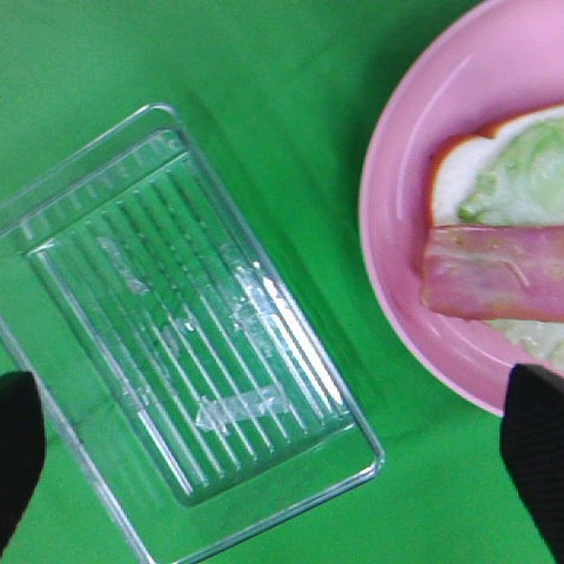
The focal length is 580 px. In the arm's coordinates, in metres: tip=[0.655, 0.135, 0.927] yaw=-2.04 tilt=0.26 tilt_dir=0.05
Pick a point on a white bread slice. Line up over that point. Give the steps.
White bread slice: at (457, 169)
Spot straight below the gripper: (310, 267)
Gap right in the picture ≈ 0.068 m
Gap up in the picture ≈ 0.052 m
Picture right, in the arm's axes = (cos(yaw), sin(yaw)) = (cos(-2.04), sin(-2.04)) = (-0.452, -0.892)
Picture up, in the arm's axes = (-sin(yaw), cos(yaw)) = (0.892, -0.452)
Move = gap right × picture right + gap up × picture up = 0.068 × (-0.452, -0.892) + 0.052 × (0.892, -0.452) = (0.016, -0.084) m
New position = tip + move = (0.655, 0.135) + (0.016, -0.084) = (0.671, 0.051) m
Distance to move = √(0.016² + (-0.084)²) = 0.086 m
Lined up before the move (within 0.02 m)? 0.086 ≥ 0.02, so no
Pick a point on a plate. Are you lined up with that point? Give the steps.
Plate: at (512, 58)
Spot straight below the gripper: (310, 267)
Gap right in the picture ≈ 0.091 m
Gap up in the picture ≈ 0.103 m
Picture right, in the arm's axes = (cos(yaw), sin(yaw)) = (cos(-2.04), sin(-2.04)) = (-0.452, -0.892)
Picture up, in the arm's axes = (-sin(yaw), cos(yaw)) = (0.892, -0.452)
Move = gap right × picture right + gap up × picture up = 0.091 × (-0.452, -0.892) + 0.103 × (0.892, -0.452) = (0.051, -0.128) m
New position = tip + move = (0.655, 0.135) + (0.051, -0.128) = (0.706, 0.007) m
Distance to move = √(0.051² + (-0.128)²) = 0.138 m
Lined up (within 0.02 m)? 0.138 ≥ 0.02, so no
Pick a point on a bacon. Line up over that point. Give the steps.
Bacon: at (559, 273)
Spot straight below the gripper: (310, 267)
Gap right in the picture ≈ 0.115 m
Gap up in the picture ≈ 0.006 m
Picture right, in the arm's axes = (cos(yaw), sin(yaw)) = (cos(-2.04), sin(-2.04)) = (-0.452, -0.892)
Picture up, in the arm's axes = (-sin(yaw), cos(yaw)) = (0.892, -0.452)
Move = gap right × picture right + gap up × picture up = 0.115 × (-0.452, -0.892) + 0.006 × (0.892, -0.452) = (-0.047, -0.105) m
New position = tip + move = (0.655, 0.135) + (-0.047, -0.105) = (0.608, 0.030) m
Distance to move = √((-0.047)² + (-0.105)²) = 0.115 m
Lined up before the move (within 0.02 m)? 0.115 ≥ 0.02, so no
